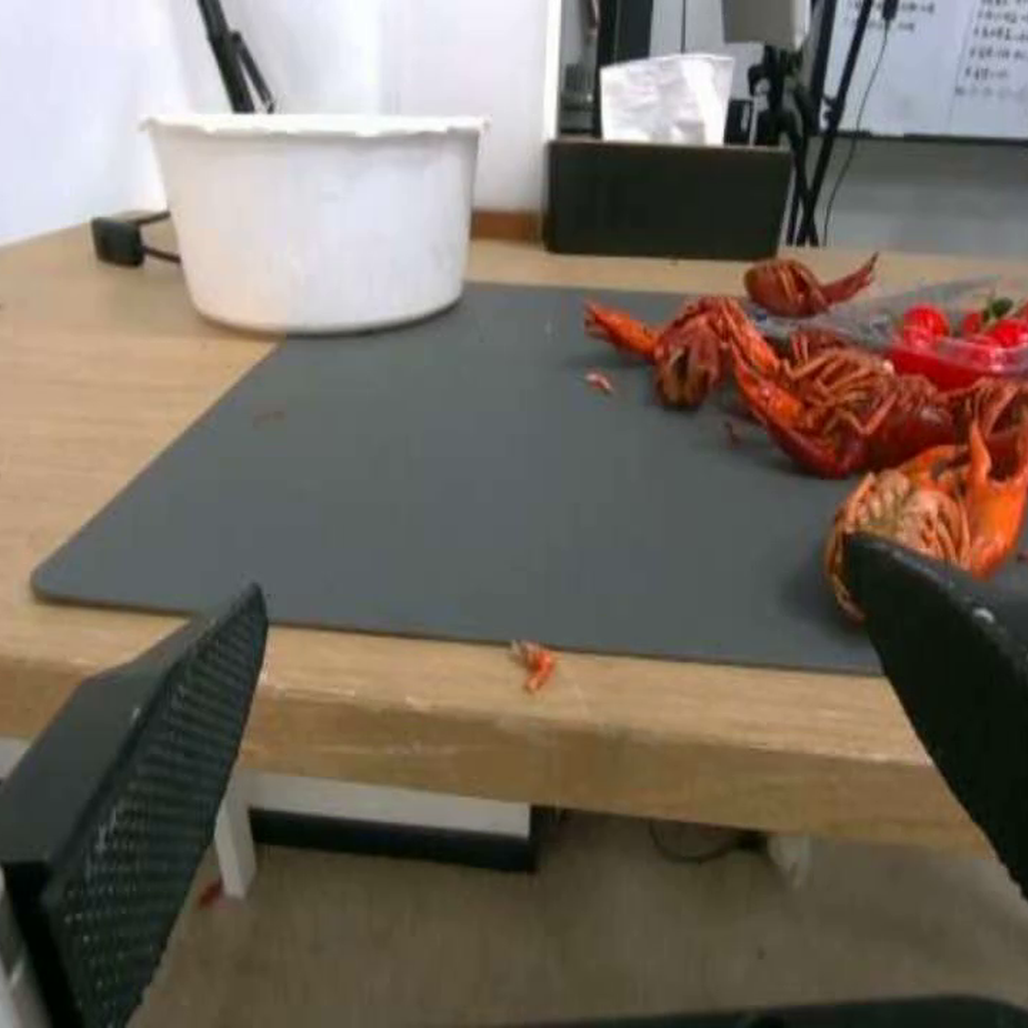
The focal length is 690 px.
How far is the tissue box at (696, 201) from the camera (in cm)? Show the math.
Physical span ≈ 22.7 cm
Endpoints: (549, 194), (784, 206)
Apparent span = √((784 - 549)² + (206 - 194)²) = 235 px
Depth = focal length · physical span / apparent span = 690 · 22.7 / 235 = 66.7 cm
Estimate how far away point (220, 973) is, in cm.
104.0
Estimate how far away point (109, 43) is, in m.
0.731
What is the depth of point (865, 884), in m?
1.182
